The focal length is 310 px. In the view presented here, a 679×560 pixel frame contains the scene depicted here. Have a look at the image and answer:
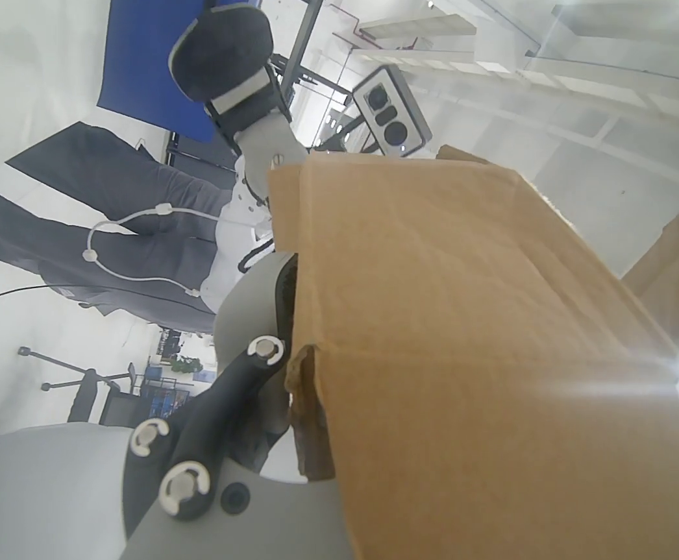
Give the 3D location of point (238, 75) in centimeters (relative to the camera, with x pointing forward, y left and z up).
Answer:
(16.7, 5.6, 11.5)

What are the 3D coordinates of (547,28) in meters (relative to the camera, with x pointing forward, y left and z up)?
(4.550, -3.042, 3.650)

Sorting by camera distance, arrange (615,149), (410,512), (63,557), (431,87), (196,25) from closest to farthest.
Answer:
1. (410,512)
2. (196,25)
3. (63,557)
4. (615,149)
5. (431,87)

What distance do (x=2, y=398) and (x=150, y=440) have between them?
2415 mm

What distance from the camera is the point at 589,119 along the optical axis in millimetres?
4437

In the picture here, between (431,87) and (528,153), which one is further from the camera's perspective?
(431,87)

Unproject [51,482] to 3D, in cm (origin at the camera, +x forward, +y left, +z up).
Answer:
(30.5, 33.5, -23.8)

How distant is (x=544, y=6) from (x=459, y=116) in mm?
2002

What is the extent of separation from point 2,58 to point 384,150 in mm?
344

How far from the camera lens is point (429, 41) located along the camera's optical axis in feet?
20.00

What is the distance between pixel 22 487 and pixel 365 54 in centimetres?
807.1

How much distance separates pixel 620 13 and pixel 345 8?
14.253 feet

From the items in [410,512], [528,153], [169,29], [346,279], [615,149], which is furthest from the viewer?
[528,153]

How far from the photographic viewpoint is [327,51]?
631.2 centimetres

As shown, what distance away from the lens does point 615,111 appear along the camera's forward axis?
13.447ft

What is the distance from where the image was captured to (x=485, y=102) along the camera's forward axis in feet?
18.76

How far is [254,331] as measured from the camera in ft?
0.31

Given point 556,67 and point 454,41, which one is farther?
point 454,41

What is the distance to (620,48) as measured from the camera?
394.0cm

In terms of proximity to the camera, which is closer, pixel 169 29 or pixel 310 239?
pixel 310 239

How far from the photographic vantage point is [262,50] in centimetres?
16.3

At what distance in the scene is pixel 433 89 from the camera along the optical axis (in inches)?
256.79

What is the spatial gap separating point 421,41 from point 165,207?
739.4 centimetres
